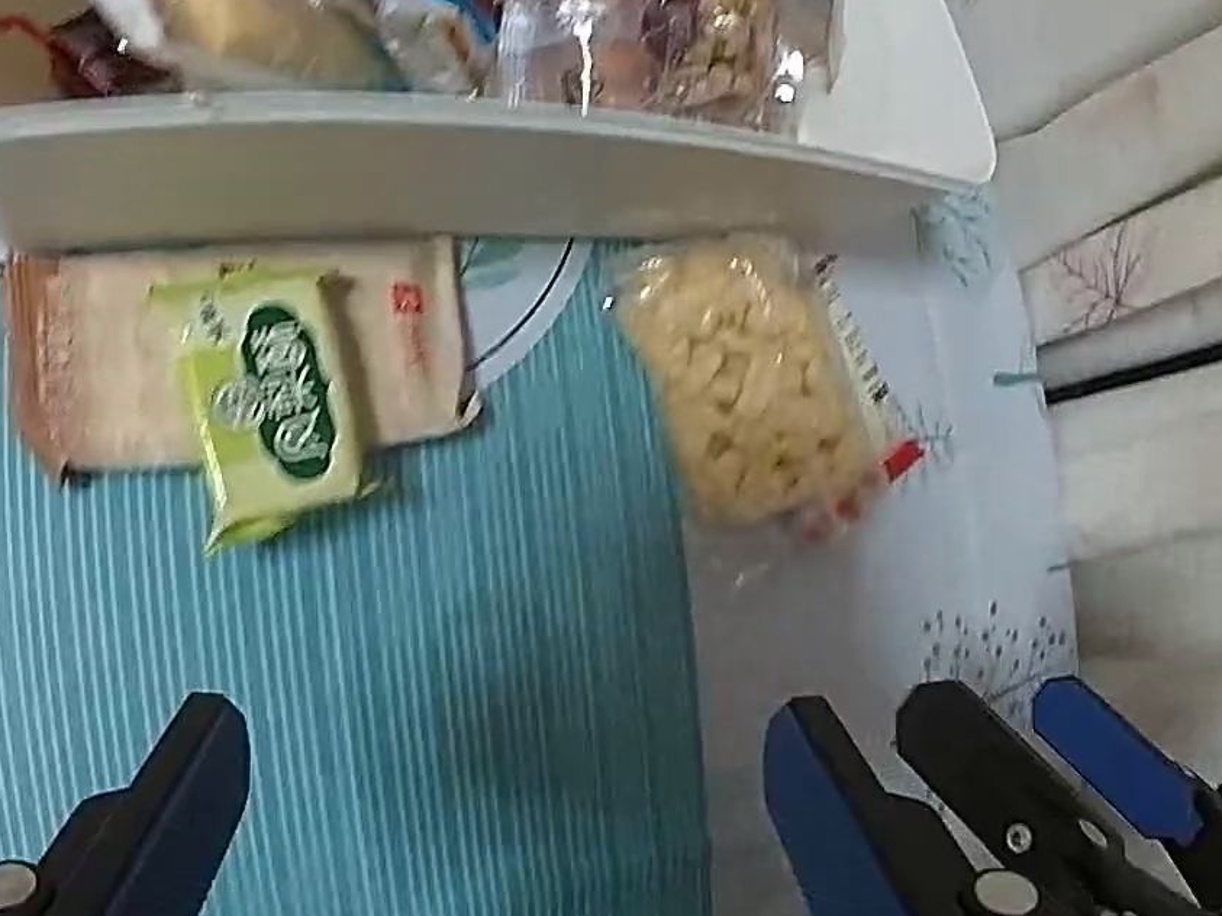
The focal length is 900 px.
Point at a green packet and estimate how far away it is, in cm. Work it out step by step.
Pixel: (264, 386)
Endpoints: (190, 416), (346, 382)
Apparent span = sqrt((346 - 190)^2 + (416 - 382)^2) = 160 px
Real span: about 4.0 cm
Distance = focal length * real span / apparent span = 900 * 4.0 / 160 = 22.5 cm
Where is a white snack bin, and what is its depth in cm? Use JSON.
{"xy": [344, 183], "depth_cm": 21.4}
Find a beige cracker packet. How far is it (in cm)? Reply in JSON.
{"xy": [94, 399], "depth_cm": 21.9}
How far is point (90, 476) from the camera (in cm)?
22.8
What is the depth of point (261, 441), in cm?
21.6
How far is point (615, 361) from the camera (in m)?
0.293
